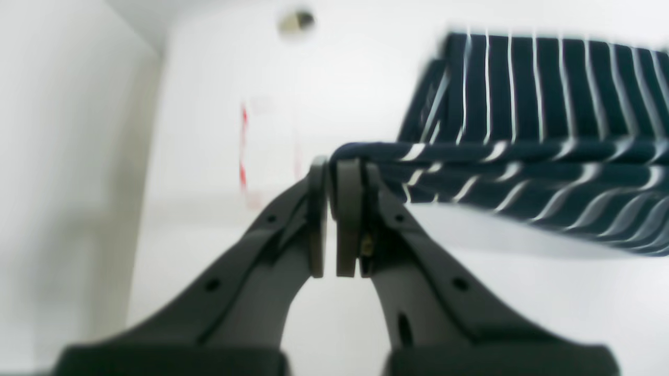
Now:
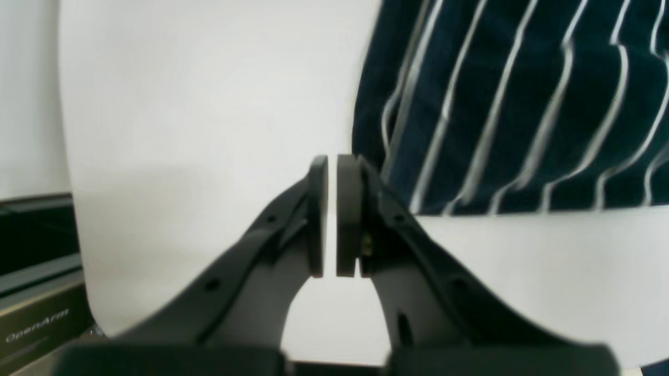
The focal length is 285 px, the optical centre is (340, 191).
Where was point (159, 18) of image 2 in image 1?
[211, 256]
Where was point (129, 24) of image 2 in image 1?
[189, 258]
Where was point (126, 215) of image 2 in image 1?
out of view
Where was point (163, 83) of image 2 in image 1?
hidden
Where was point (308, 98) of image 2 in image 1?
[311, 325]
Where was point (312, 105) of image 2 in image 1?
[315, 331]
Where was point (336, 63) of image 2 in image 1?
[331, 301]
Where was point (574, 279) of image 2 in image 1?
out of view
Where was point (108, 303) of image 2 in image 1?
out of view
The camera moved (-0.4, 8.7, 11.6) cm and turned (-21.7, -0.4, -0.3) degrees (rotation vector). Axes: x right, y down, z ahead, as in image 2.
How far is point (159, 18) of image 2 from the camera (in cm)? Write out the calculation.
Same point in image 1: (211, 256)
Lens distortion: small
Corrected for the turn = (211, 256) rotated by (21.7, 0.4, 0.3) degrees = (215, 146)
Parallax in y = 146 - 18 = 128 px
Pixels from centre = 146 - 191 = -45 px
Depth = (focal length * move down - pixels from centre * move ahead) / parallax = (285 * 8.7 - (-45) * 11.6) / 128 = (2479.5 - (-522)) / 128 = 3001.5 / 128 = 23.4 cm
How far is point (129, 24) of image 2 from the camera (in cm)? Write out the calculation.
Same point in image 1: (189, 258)
Lens distortion: small
Corrected for the turn = (189, 258) rotated by (21.7, 0.4, 0.3) degrees = (194, 148)
Parallax in y = 148 - 24 = 124 px
Pixels from centre = 148 - 191 = -43 px
Depth = (focal length * move down - pixels from centre * move ahead) / parallax = (285 * 8.7 - (-43) * 11.6) / 124 = (2479.5 - (-498.8)) / 124 = 2978.3 / 124 = 24.0 cm
